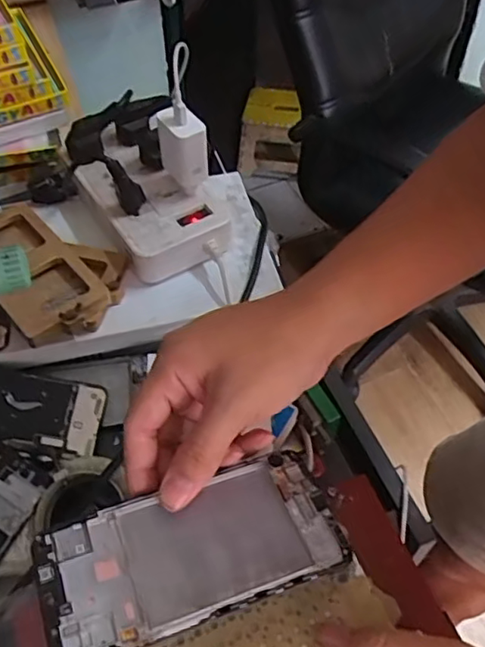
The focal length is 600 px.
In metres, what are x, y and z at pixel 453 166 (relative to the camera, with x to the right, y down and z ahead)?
(0.144, -0.107, 0.414)

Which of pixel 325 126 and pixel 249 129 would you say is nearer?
pixel 325 126

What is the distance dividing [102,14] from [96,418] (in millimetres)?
838

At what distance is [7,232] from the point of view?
0.57 m

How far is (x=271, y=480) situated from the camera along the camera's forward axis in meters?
0.35

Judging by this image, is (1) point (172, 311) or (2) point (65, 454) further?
(1) point (172, 311)

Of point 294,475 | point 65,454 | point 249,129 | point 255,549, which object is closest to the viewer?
point 255,549

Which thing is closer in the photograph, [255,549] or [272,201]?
[255,549]

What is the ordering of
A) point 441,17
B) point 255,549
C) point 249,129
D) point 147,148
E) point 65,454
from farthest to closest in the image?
point 249,129 > point 441,17 > point 147,148 > point 65,454 > point 255,549

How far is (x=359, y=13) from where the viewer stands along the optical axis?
113.0cm

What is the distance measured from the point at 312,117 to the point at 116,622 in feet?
3.12

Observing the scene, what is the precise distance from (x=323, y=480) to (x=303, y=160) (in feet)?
2.53

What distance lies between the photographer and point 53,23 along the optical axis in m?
1.06

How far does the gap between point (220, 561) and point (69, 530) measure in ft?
0.27

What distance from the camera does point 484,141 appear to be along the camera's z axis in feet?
1.38

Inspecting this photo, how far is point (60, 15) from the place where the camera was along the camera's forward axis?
1.06 m

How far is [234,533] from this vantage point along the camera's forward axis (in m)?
0.32

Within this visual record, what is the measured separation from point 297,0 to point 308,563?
939mm

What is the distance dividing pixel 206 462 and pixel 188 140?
0.31 m

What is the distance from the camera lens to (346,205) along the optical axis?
4.429ft

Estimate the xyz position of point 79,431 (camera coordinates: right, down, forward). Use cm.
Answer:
(-13.7, 9.1, 50.3)

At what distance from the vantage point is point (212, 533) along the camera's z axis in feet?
1.05

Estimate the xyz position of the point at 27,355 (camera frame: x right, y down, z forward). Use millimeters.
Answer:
(-191, 28, 526)
